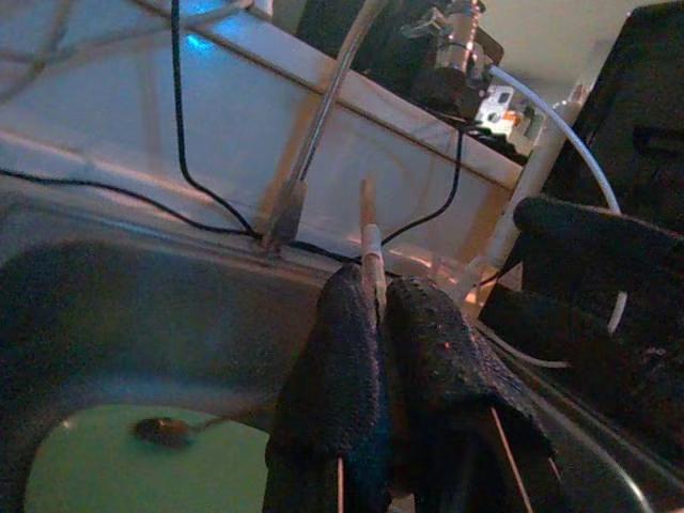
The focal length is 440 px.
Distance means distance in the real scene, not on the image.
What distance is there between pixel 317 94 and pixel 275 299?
0.802 ft

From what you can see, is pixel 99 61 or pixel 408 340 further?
pixel 99 61

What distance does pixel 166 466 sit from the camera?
1.213 ft

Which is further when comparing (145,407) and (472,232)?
(472,232)

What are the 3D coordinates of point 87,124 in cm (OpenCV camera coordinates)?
(-25.6, -13.5, 42.6)

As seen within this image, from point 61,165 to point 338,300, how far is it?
46.0cm

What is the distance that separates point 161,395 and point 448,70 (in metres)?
0.404

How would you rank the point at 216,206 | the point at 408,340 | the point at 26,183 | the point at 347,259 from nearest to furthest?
the point at 408,340, the point at 26,183, the point at 216,206, the point at 347,259

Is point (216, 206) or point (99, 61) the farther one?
point (216, 206)

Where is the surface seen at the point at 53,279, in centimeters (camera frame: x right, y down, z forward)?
(-23.3, 1.6, 34.4)

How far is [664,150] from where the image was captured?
43.8 cm

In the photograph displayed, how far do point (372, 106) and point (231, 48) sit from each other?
17.9 centimetres

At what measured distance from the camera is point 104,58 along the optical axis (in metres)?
0.405

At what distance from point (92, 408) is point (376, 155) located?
1.428ft

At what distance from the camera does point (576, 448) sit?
1.306 feet

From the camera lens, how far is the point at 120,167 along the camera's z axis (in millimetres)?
455

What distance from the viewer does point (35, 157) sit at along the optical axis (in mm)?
414

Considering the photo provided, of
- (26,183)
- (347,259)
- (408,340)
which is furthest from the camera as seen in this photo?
(347,259)

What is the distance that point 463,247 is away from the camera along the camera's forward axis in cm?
70.1

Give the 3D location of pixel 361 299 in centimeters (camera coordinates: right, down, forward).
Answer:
(0.3, 0.7, 7.9)

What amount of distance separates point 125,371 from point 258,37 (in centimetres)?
36.3

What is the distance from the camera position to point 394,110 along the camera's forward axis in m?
0.545

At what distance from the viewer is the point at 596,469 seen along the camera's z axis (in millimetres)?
374
